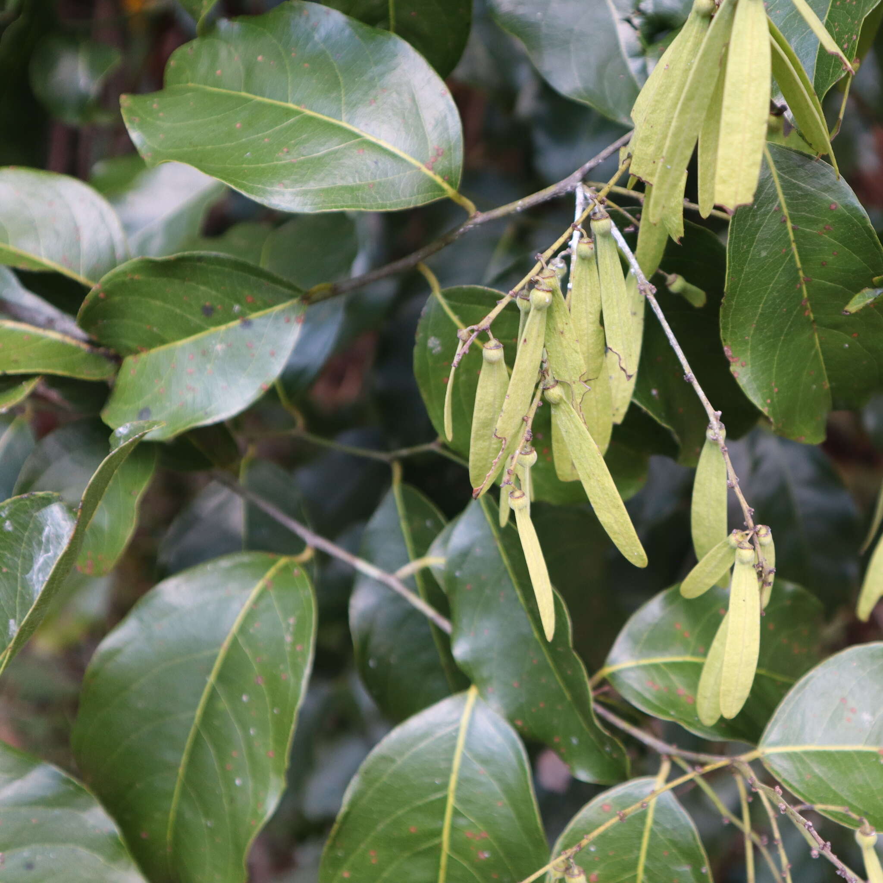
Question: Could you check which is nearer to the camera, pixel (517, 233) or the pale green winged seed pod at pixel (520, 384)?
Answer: That would be the pale green winged seed pod at pixel (520, 384).

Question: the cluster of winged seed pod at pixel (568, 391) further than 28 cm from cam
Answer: No.

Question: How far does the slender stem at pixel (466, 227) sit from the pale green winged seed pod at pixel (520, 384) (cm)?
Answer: They're about 7.2 cm apart.

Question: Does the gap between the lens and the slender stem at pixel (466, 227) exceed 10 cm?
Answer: Yes.

